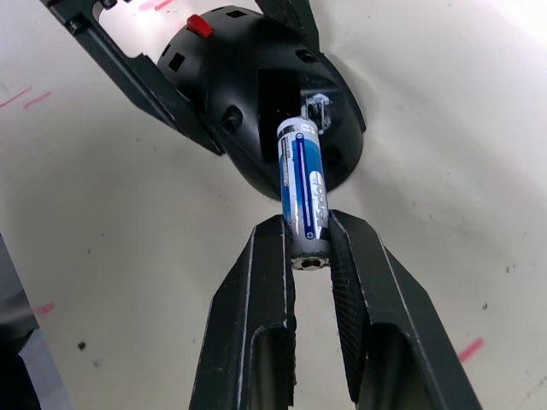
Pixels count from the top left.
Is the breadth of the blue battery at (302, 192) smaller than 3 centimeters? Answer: Yes
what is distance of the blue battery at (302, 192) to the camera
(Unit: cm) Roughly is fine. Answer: Roughly 10 centimeters
